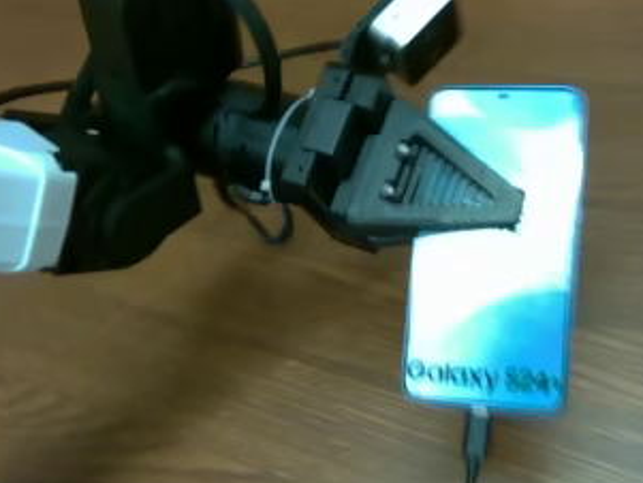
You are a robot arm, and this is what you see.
The estimated depth of the spot at pixel 298,364 from the camera is 0.51 metres.
The estimated depth of the spot at pixel 353,223 from the camera is 0.32 metres.
The estimated depth of the spot at pixel 547,223 from the camera is 0.32 metres.
The estimated depth of the spot at pixel 144,383 from the camera is 0.54 metres.
